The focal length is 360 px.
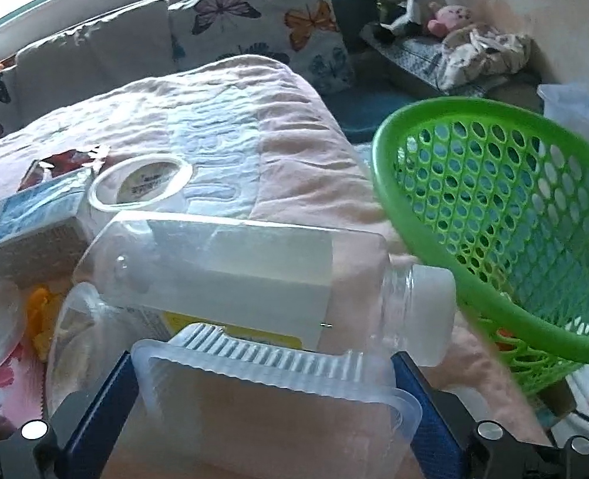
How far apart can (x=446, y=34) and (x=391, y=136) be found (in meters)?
0.950

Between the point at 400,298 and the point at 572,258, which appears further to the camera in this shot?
the point at 572,258

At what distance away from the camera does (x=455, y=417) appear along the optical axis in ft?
0.249

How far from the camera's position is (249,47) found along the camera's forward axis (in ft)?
3.366

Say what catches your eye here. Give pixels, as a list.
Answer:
- clear plastic tray (277,421)
- green mesh basket (535,238)
- clear ring-shaped lid (142,183)
- clear plastic bottle (253,285)

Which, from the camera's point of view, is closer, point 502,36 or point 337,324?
point 337,324

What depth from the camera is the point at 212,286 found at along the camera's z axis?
5.32 inches

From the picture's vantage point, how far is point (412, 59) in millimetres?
1020

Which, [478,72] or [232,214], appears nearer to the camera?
[232,214]

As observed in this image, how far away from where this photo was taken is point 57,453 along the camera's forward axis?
2.20 inches

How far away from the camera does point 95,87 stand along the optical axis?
956 millimetres

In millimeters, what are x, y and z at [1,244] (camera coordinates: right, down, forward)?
(-182, 1, 172)

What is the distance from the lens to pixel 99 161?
292mm

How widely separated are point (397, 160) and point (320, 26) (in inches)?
41.18

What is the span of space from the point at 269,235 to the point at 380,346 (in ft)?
0.201

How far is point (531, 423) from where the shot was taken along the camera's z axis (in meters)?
0.115

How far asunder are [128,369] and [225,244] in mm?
65

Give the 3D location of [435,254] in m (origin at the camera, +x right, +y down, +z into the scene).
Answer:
(0.072, 0.007, 0.174)
